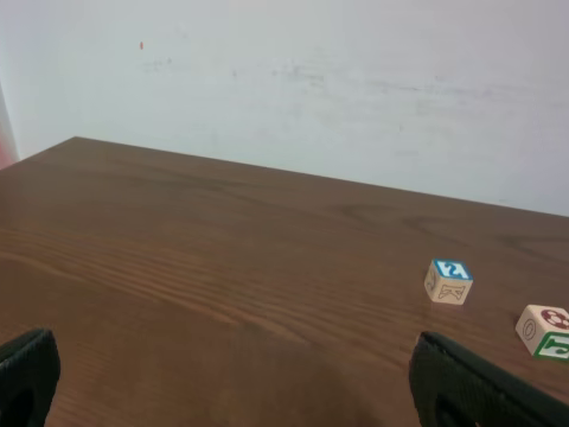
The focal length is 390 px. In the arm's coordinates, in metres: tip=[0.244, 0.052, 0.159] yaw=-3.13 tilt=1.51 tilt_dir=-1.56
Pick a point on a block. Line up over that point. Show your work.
Block: pixel (551, 333)
Going straight down, the gripper lands: below the image
Offset right in the image: about 0.258 m
Offset up in the image: about 0.149 m
Image right, in the arm's axes = (cos(yaw), sin(yaw)) = (cos(-3.13), sin(-3.13)) = (-1.000, -0.012)
Image up, in the arm's axes = (-sin(yaw), cos(yaw)) = (0.012, -1.000)
Move = offset right * image right + offset up * image up = 0.258 * (-1.000, -0.012) + 0.149 * (0.012, -1.000) = (-0.256, -0.152) m
New position = tip + move = (0.244, 0.052) + (-0.256, -0.152) = (-0.012, -0.100) m
Distance to move = sqrt((-0.256)^2 + (-0.152)^2) = 0.298 m
Lined up before the move (within 0.02 m)? 0.298 >= 0.02, so no
